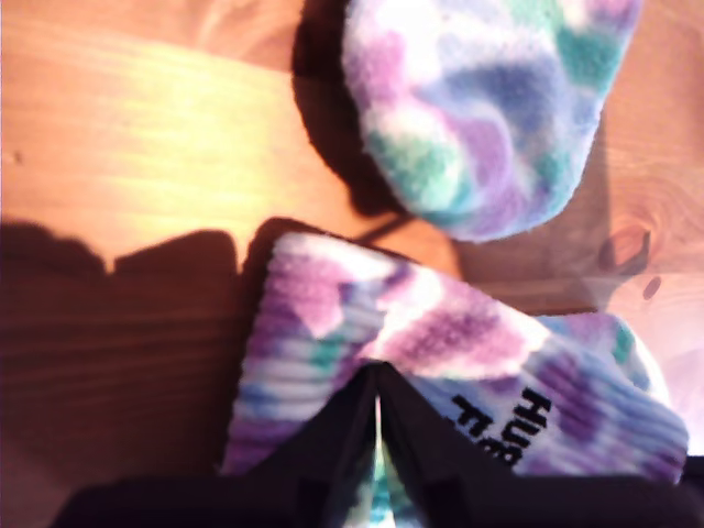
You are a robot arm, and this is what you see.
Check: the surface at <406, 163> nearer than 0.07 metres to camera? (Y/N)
N.
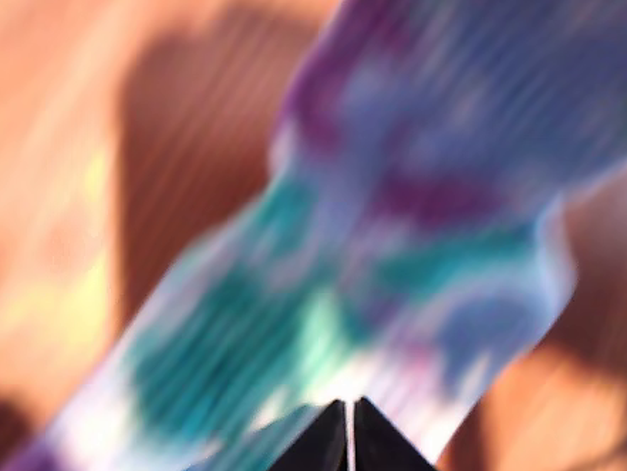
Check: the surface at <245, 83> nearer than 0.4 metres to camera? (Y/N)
Y.
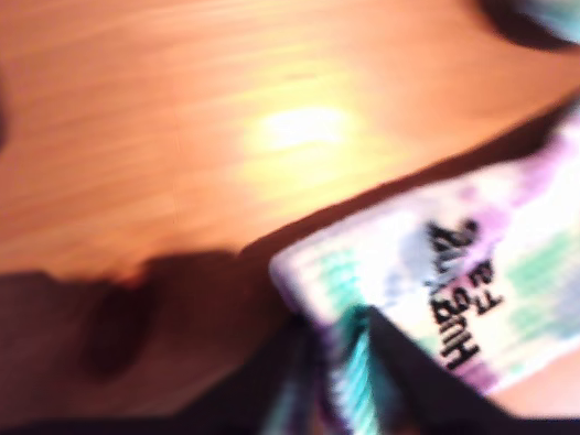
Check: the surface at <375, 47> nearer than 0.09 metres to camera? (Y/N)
N.
